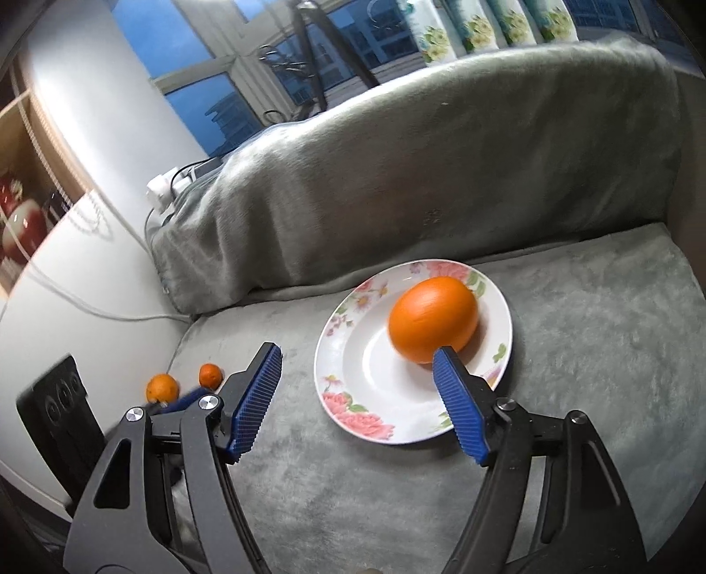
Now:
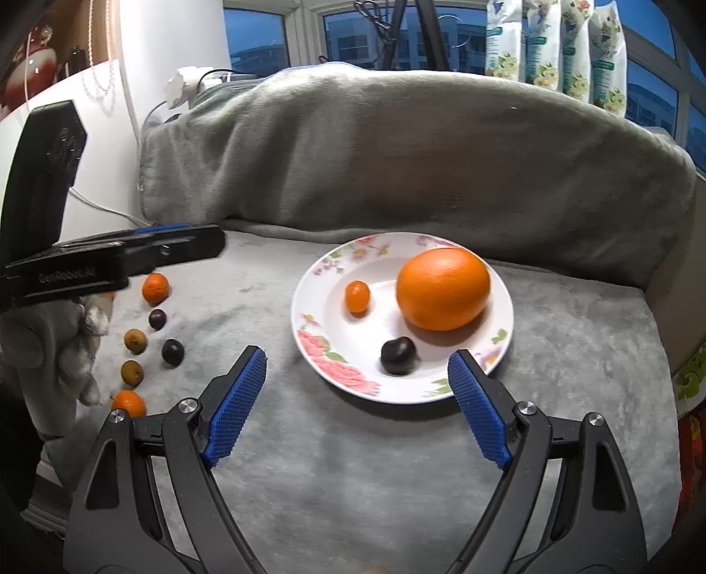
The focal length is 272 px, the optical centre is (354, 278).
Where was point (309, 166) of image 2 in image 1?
[292, 234]
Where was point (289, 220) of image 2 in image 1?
[301, 280]
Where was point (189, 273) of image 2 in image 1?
[233, 356]
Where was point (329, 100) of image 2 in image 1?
[278, 173]
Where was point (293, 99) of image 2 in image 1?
[249, 183]
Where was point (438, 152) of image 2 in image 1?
[395, 181]
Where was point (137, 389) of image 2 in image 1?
hidden
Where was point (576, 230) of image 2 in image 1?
[567, 195]
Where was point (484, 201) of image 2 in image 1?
[461, 205]
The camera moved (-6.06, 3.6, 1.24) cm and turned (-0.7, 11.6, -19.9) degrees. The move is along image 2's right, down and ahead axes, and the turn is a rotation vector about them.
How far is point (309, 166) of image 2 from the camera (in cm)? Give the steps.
Match in image 1: (292, 234)
Lens distortion: too large to triangulate
Depth by eye ≈ 27.9 cm
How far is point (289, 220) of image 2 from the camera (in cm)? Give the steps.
Match in image 1: (301, 280)
Lens distortion: small
Without the rotation = (301, 280) rotated by (0.7, -11.6, 19.9) degrees = (245, 248)
Parallax in x = 245 - 289 = -44 px
Pixels from centre = 245 - 354 = -109 px
Depth = (focal length · move right - pixels from centre · move ahead) / parallax = (272 · (-6.06) - (-109) · 1.24) / (-44) = (-1648.32 - (-135.16)) / (-44) = -1513.16 / (-44) = 34.4 cm
